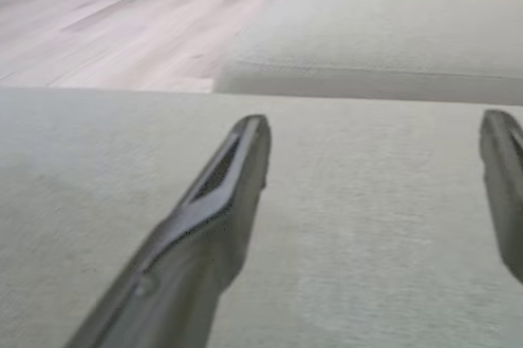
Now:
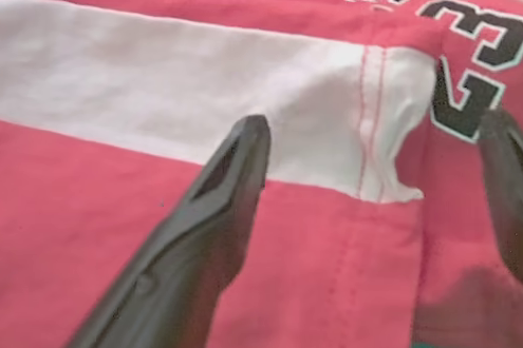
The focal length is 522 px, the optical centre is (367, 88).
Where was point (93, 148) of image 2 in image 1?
hidden
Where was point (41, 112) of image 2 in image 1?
hidden
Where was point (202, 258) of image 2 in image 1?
on the gripper
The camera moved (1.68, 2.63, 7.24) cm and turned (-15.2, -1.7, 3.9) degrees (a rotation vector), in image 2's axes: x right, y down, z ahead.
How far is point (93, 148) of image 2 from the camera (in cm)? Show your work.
Same point in image 1: hidden, so can't triangulate
Depth ≈ 13.9 cm
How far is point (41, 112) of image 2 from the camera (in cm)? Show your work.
Same point in image 1: hidden, so can't triangulate
Depth ≈ 14.3 cm
